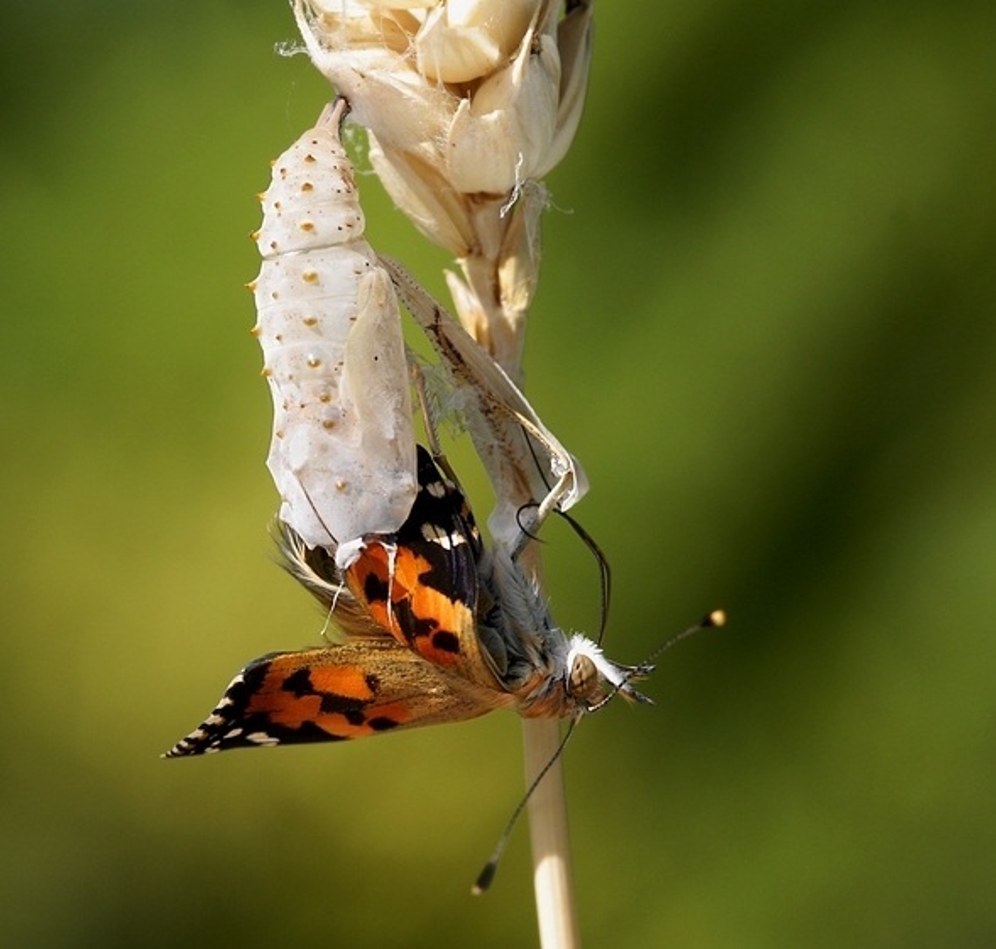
Question: distance camera the white chrysalis shell at pixel x=332, y=354
(in metres)
Answer: 0.115 m, roughly.

Question: Please give distance of point x=535, y=112 from the white chrysalis shell at pixel x=332, y=354. (in metres)
Answer: They're about 0.016 m apart.

Question: the camera and the plant stem less than 0.077 m apart?
Answer: nope

Question: what's the real distance the plant stem at pixel x=550, y=838 to point x=362, y=401
(in metres)
Answer: That's roughly 0.025 m.

Question: Find the real distance, not the image one, between point x=470, y=674 and point x=492, y=587. (in metres)
Answer: It comes to 0.007 m.

Question: Point x=535, y=112 — depth, in metres?
Answer: It's roughly 0.112 m from the lens.

